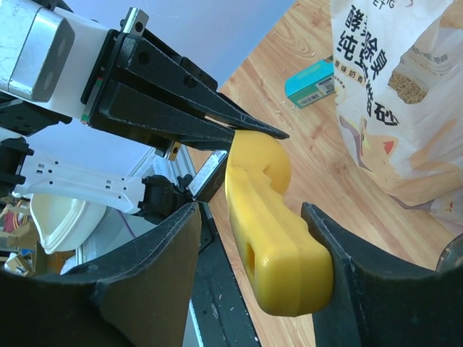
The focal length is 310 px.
Tapping the bag at x=418, y=70 on its right edge sends it which way, toward the centre or away from the centre of the image?
Toward the centre.
After the wrist spins the camera 360 degrees about its viewing axis, where does the teal box at x=309, y=86 appear, right or left?
Right.
Measuring sideways from the bag at x=418, y=70, which edge of the frame, right or left, could a ruler reach only in the longest distance?
Left.
